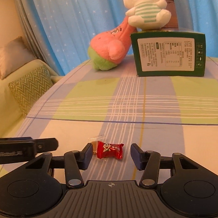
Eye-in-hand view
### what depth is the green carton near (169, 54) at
27.8 cm

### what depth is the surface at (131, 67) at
41.1 cm

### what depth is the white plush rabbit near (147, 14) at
24.8 cm

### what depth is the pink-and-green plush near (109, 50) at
35.8 cm

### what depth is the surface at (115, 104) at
27.3 cm

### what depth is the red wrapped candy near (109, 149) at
17.3 cm

